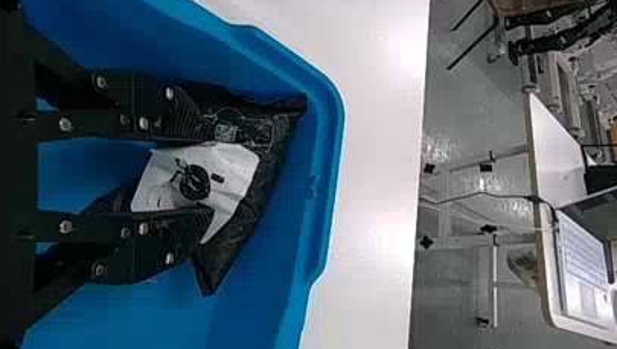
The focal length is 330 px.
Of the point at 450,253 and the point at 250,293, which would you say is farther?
the point at 450,253

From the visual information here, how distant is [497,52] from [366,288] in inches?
107.93

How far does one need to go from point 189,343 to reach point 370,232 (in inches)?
6.85

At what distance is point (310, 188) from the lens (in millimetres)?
197

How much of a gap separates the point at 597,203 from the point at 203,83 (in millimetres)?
939

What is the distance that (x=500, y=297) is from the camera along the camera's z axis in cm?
186.5

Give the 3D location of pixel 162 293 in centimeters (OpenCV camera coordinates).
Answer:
(-8.4, 6.9, 19.1)

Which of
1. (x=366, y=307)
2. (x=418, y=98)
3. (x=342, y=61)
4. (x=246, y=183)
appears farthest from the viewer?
(x=418, y=98)

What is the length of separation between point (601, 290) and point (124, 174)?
1.053 m

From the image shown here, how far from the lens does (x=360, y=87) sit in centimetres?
33.5

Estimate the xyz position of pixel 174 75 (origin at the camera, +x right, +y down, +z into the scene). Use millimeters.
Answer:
(-79, -58, 194)

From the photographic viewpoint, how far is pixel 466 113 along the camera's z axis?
6.764ft

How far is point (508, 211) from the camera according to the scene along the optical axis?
2117 millimetres

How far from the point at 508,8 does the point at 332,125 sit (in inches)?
75.67

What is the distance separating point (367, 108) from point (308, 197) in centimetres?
17.3

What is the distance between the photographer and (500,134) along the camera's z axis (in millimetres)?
2284

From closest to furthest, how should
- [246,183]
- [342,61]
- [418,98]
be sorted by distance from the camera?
[246,183]
[342,61]
[418,98]

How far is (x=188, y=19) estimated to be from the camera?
162 millimetres

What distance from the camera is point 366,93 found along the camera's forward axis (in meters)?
0.338

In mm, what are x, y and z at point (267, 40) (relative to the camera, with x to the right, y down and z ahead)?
(-22, -73, 180)

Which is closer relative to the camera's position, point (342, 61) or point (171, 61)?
point (171, 61)

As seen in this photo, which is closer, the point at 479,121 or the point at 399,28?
the point at 399,28

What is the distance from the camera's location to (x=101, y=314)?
6.75 inches
